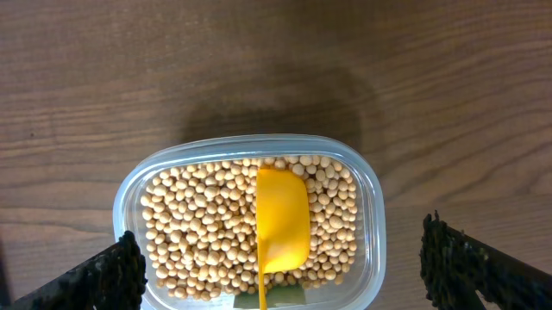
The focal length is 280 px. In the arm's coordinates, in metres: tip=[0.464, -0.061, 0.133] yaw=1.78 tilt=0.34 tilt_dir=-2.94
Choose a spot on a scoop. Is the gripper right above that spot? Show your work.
Scoop: at (282, 201)
Where the gripper would land: (273, 202)
Gap right in the picture ≈ 0.005 m
Gap up in the picture ≈ 0.000 m
Picture right, in the arm's axes = (cos(yaw), sin(yaw)) = (cos(1.78), sin(1.78)) = (-0.208, 0.978)
Picture up, in the arm's axes = (-sin(yaw), cos(yaw)) = (-0.978, -0.208)
Move = gap right × picture right + gap up × picture up = 0.005 × (-0.208, 0.978) + 0.000 × (-0.978, -0.208) = (-0.001, 0.005) m
New position = tip + move = (0.464, -0.061) + (-0.001, 0.005) = (0.463, -0.056) m
Length of the move = √((-0.001)² + 0.005²) = 0.005 m
Lined up (within 0.02 m)? 0.005 < 0.02, so yes
